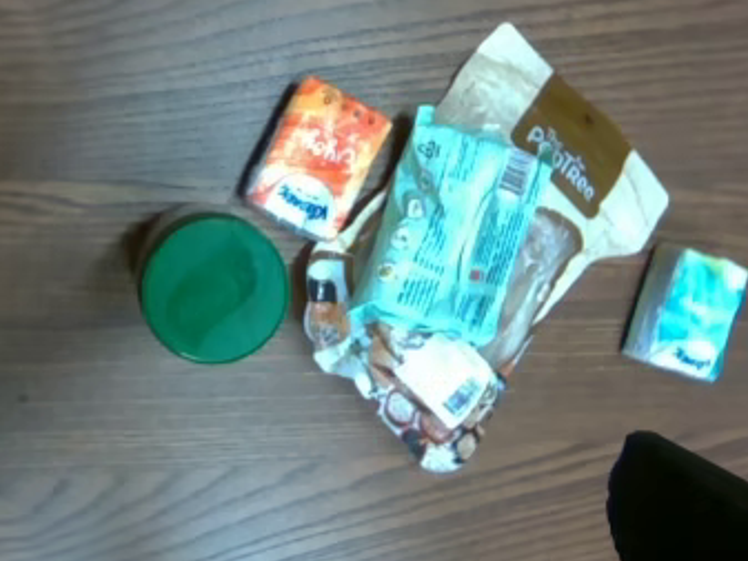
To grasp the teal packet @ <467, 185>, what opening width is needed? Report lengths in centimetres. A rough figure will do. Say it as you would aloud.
Seven centimetres
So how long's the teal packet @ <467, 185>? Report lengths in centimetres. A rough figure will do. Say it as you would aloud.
Eleven centimetres
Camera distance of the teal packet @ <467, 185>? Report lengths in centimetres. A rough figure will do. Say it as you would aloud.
Thirty-eight centimetres
